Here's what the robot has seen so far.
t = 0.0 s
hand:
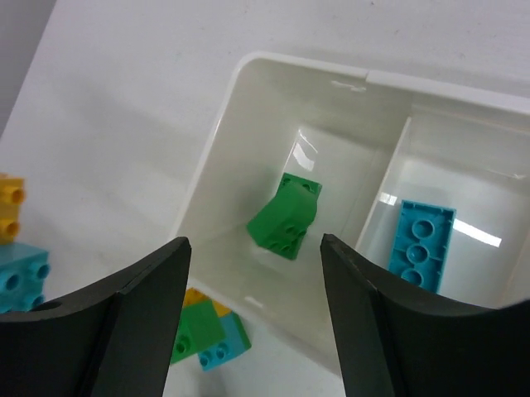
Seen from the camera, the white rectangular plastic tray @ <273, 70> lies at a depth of 0.195 m.
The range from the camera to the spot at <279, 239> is 0.249 m.
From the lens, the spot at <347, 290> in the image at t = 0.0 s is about 0.104 m away.
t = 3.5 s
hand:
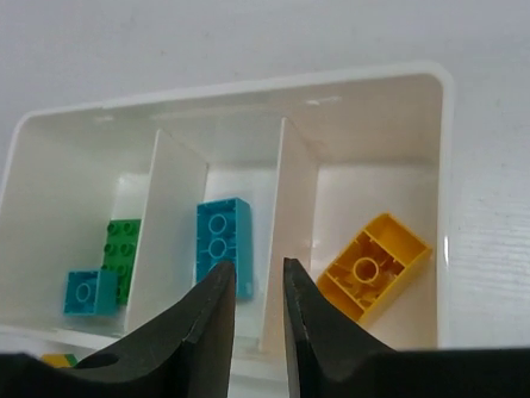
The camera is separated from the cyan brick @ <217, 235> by 0.312 m.
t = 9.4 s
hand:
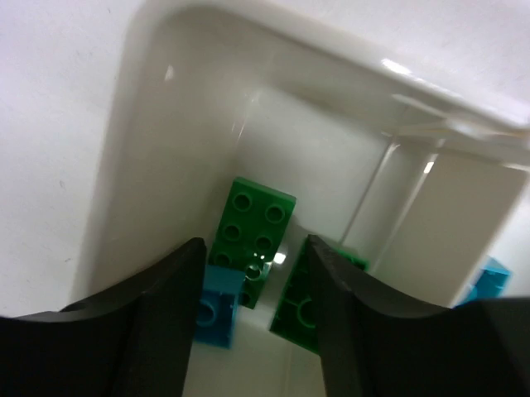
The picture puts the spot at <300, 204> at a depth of 0.163 m.
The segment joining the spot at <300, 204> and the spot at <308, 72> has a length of 0.062 m.
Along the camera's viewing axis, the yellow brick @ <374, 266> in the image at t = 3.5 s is 0.246 m out.
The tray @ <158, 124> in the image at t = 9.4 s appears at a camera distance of 0.160 m.
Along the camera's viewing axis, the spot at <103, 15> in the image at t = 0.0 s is 0.392 m out.
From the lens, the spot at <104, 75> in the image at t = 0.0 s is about 0.377 m away.
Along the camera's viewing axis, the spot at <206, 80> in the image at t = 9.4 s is 0.152 m out.
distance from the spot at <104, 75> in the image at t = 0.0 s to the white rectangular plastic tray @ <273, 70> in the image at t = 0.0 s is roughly 0.274 m
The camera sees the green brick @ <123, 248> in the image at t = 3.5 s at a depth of 0.355 m.
